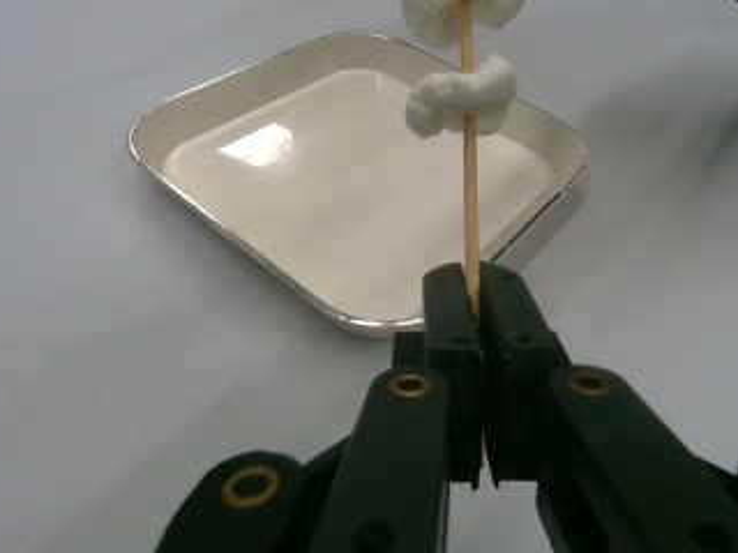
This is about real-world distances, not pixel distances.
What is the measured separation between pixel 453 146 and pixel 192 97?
11.7cm

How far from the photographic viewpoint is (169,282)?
0.587ft

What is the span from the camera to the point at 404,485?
0.167ft

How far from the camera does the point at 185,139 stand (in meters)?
0.22

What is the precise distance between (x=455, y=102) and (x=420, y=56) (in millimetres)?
155

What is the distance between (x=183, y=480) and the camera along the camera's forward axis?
0.450ft

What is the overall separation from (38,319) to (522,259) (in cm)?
16.9

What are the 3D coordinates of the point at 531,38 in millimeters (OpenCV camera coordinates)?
(108, -159, 322)

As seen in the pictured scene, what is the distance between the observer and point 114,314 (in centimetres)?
17.0

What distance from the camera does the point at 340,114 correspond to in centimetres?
24.6

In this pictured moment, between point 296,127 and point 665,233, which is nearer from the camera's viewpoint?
point 665,233

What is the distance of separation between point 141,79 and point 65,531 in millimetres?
210

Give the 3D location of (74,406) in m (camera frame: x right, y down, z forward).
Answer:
(-0.083, 0.037, 0.149)

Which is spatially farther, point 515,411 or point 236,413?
point 236,413

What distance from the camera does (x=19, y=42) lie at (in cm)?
27.3

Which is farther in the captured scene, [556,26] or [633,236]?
[556,26]

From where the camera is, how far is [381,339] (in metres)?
0.16
